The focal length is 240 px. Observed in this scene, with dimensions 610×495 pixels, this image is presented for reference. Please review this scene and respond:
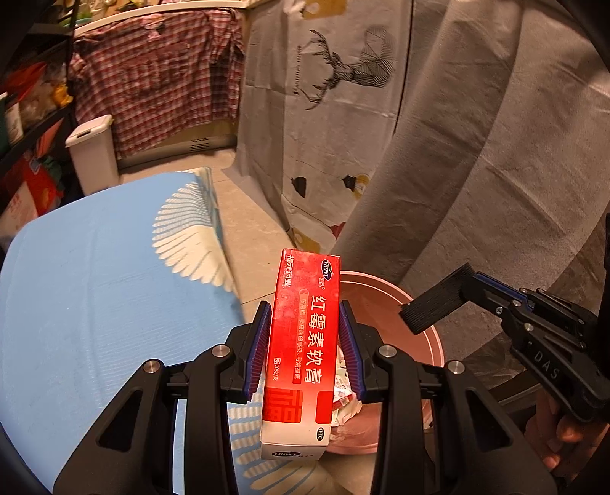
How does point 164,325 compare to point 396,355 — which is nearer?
point 396,355

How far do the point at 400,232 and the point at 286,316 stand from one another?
297mm

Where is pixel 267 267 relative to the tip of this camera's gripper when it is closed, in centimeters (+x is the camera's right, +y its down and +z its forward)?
(-11.0, 2.3, 54.5)

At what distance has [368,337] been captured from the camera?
0.09 m

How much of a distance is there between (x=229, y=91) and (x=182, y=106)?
0.740ft

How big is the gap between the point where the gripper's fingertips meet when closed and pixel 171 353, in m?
0.15

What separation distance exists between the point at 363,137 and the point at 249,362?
41.7 centimetres

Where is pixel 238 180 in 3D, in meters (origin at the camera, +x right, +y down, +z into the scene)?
(-0.287, -0.290, 0.956)

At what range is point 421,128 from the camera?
25.4 centimetres

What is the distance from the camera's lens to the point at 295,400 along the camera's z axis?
0.287 ft

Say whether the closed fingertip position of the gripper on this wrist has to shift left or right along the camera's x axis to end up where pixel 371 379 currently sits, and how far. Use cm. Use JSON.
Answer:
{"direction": "right", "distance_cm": 2.2}

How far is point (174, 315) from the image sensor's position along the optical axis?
209 millimetres

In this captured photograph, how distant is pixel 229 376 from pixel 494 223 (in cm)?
32.8

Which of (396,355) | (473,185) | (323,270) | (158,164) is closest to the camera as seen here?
(396,355)

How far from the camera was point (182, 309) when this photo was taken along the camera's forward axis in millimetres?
215

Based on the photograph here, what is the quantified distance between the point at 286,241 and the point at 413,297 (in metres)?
0.46

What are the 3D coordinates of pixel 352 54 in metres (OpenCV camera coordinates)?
(0.083, -0.341, 0.302)

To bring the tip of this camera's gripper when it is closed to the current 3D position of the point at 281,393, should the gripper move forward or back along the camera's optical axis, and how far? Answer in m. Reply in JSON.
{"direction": "back", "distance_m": 0.042}

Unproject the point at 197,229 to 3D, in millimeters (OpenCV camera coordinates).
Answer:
(-147, -25, 296)

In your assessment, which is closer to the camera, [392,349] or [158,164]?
[392,349]

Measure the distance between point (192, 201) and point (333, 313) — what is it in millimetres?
314

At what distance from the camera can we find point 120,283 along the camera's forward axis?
8.47 inches

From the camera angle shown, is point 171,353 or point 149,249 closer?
point 171,353

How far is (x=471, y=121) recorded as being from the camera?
0.22 meters

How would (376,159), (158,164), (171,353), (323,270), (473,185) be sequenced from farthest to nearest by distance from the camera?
1. (158,164)
2. (376,159)
3. (473,185)
4. (171,353)
5. (323,270)

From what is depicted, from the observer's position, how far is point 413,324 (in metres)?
0.16

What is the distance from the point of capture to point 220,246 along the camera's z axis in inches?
12.05
